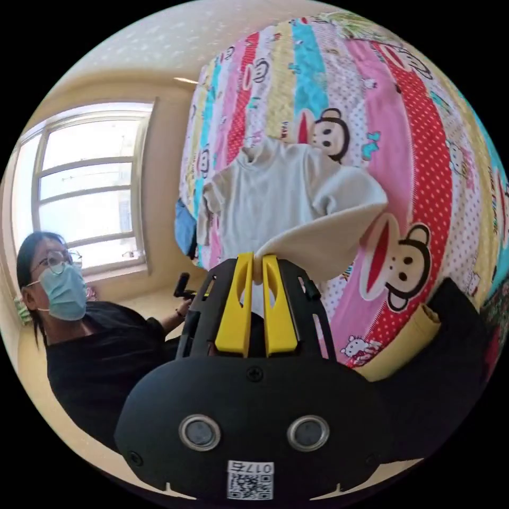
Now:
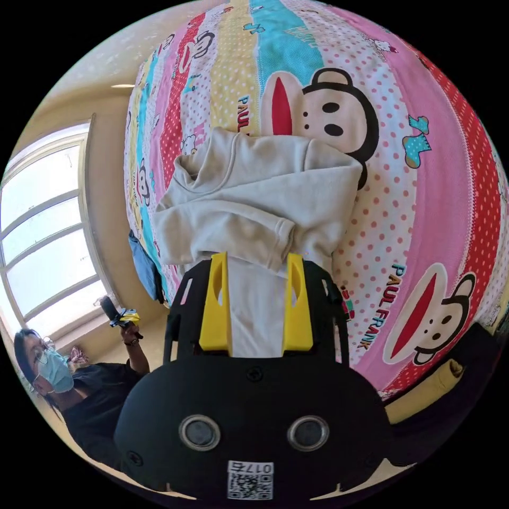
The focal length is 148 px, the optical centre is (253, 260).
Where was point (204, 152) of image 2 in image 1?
[260, 147]
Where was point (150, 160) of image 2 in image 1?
[215, 146]
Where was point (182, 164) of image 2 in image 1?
[245, 151]
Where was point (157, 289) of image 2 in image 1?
[192, 247]
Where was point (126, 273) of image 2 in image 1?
[161, 238]
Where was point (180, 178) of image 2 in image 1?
[242, 160]
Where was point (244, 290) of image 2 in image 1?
[267, 233]
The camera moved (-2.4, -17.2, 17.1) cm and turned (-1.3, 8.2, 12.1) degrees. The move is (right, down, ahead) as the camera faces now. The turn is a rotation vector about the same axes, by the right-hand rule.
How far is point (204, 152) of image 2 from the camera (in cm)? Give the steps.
Same point in image 1: (260, 147)
Lens distortion: too large to triangulate
Estimated depth: about 24.2 cm
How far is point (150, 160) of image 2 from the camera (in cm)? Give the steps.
Same point in image 1: (215, 146)
Lens distortion: too large to triangulate
Estimated depth: about 38.6 cm
